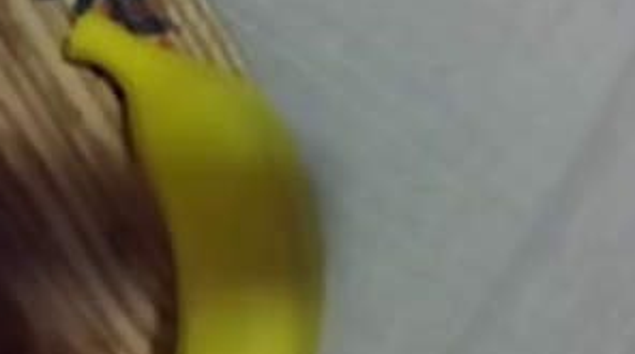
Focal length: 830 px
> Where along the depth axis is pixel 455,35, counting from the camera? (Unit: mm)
253 millimetres
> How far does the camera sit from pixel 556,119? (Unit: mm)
260 millimetres
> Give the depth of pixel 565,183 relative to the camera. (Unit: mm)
261 millimetres
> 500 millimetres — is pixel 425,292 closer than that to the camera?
yes
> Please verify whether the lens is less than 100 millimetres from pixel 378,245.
no
